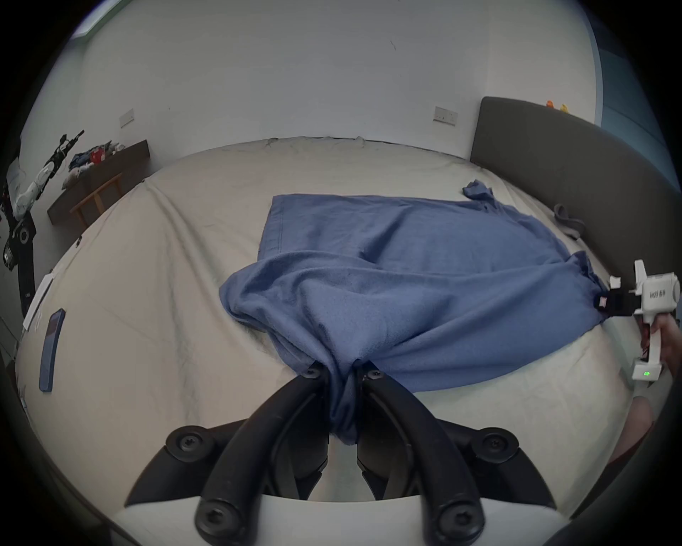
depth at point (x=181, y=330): 0.153 m
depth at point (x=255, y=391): 0.127 m
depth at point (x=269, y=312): 0.140 m
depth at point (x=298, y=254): 0.205 m
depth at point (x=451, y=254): 0.250 m
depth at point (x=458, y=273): 0.221 m
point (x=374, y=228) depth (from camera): 0.272 m
